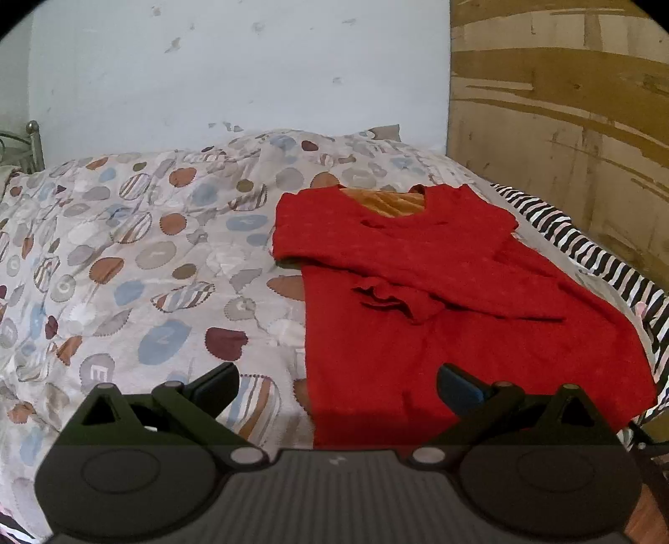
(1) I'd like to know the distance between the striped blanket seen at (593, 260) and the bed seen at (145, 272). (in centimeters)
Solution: 83.1
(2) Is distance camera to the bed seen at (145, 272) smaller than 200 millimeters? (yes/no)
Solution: no
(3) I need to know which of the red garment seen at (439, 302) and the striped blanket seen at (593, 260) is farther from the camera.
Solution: striped blanket
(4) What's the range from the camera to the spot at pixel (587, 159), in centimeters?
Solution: 66.2
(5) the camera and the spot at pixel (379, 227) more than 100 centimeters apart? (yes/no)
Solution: no
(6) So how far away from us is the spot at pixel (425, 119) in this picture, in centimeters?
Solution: 139.7
